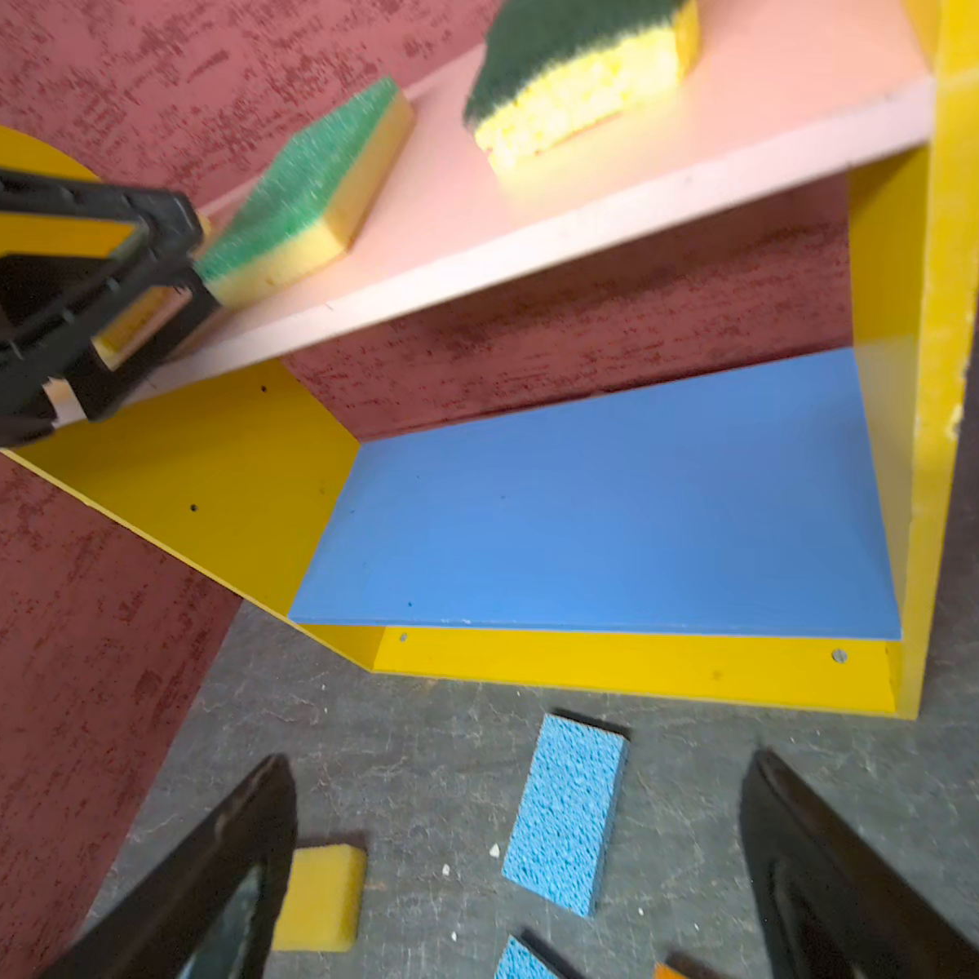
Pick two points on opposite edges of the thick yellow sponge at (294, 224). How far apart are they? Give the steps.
Real span ≈ 12.3 cm
Opposite edges: (233, 305), (398, 89)
Span in pixels = √((398 − 233)² + (305 − 89)²) = 272 px
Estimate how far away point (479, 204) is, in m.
0.180
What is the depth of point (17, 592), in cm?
65.3
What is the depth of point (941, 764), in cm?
36.0
